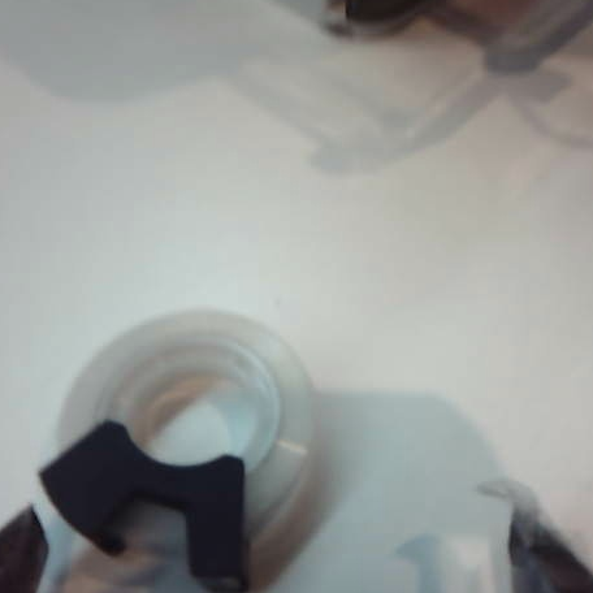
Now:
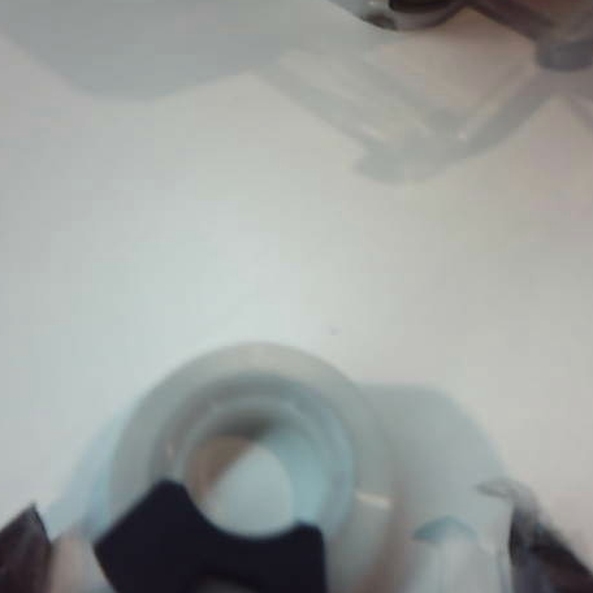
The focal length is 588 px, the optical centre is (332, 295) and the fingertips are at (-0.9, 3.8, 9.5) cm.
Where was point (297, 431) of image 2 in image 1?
[236, 387]
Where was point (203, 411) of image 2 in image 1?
[150, 368]
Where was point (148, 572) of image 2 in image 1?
[88, 496]
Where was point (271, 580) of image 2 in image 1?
[195, 501]
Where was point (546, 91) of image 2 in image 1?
[492, 92]
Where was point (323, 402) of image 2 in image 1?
[257, 359]
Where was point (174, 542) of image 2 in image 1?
[112, 471]
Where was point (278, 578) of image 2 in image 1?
[201, 499]
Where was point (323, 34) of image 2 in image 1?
[285, 43]
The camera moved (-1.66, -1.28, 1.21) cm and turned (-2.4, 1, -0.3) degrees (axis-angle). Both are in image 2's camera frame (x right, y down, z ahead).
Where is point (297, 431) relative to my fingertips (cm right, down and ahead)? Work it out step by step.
Match in image 1: (236, 387)
Lens distortion: small
Corrected for the turn = (236, 387) rotated by (2.4, -1, 0.3) degrees = (226, 362)
Shift in x = 226 - 297 = -71 px
Pixels from centre = 226 - 332 = -106 px
Depth = (focal length * move right - pixels from centre * move ahead) / shift = (588 * (-1.66) - (-106) * 1.21) / (-71) = (-976.08 - (-128.26)) / (-71) = -847.82 / (-71) = 11.9 cm
Right of the camera = (x - centre x) * depth / focal length = (297 - 332) * 11.9 / 588 = -0.7 cm
Down from the camera = (y - centre y) * depth / focal length = (431 - 295) * 11.9 / 588 = 2.8 cm
From the fingertips = (right, down, depth) - fingertips = (-0.7, 2.8, 11.9) - (-0.9, 3.8, 9.5) = (0.2, -1.0, 2.4) cm
Between the fingers? no
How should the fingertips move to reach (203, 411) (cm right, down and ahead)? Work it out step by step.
Match in image 1: (150, 368)
Lens distortion: small
Corrected for the turn = (150, 368) rotated by (2.4, -1, 0.3) degrees = (139, 342)
Shift in y = 342 - 411 = -69 px
Pixels from centre = 342 - 295 = 47 px
Depth = (focal length * move down - pixels from centre * move ahead) / shift = (588 * (-1.28) - 47 * 1.21) / (-69) = (-752.64 - 56.87) / (-69) = -809.51 / (-69) = 11.7 cm
Right of the camera = (x - centre x) * depth / focal length = (203 - 332) * 11.7 / 588 = -2.6 cm
Down from the camera = (y - centre y) * depth / focal length = (411 - 295) * 11.7 / 588 = 2.3 cm
From the fingertips = (right, down, depth) - fingertips = (-2.6, 2.3, 11.7) - (-0.9, 3.8, 9.5) = (-1.7, -1.5, 2.2) cm
Between the fingers? no
